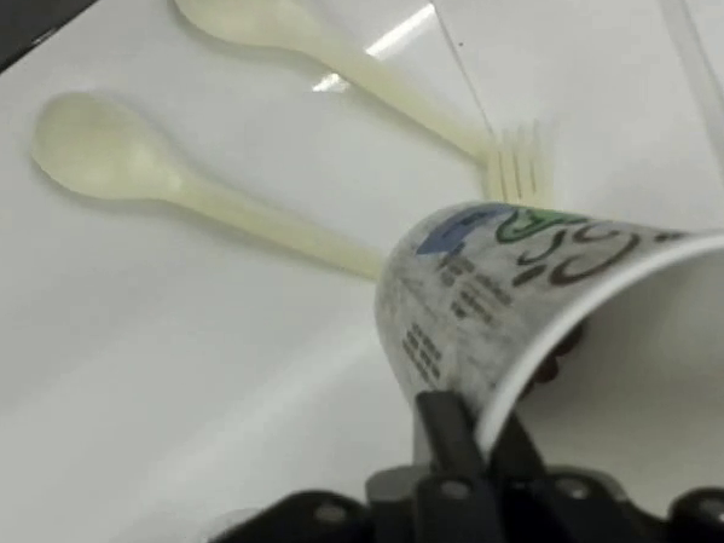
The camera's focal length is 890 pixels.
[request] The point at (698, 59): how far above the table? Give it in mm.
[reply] Its height is 0 millimeters.
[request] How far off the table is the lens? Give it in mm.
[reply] It's 348 millimeters up.
